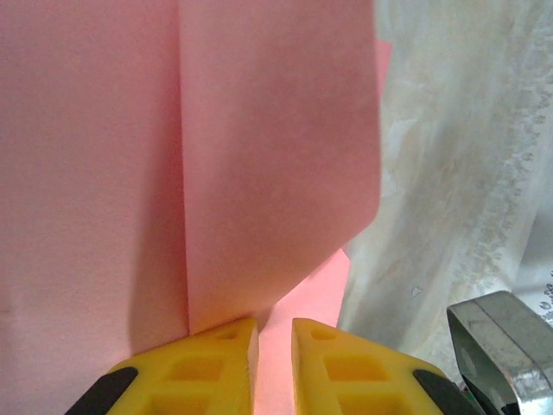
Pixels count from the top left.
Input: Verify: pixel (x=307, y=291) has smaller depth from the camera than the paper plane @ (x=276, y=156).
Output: no
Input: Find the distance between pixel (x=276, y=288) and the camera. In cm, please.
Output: 9.3 cm
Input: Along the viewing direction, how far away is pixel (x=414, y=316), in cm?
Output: 20.0 cm
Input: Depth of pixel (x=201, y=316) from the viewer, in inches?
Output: 3.1 in
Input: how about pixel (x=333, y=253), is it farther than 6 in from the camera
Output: no
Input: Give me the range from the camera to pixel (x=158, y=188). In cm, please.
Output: 6.4 cm
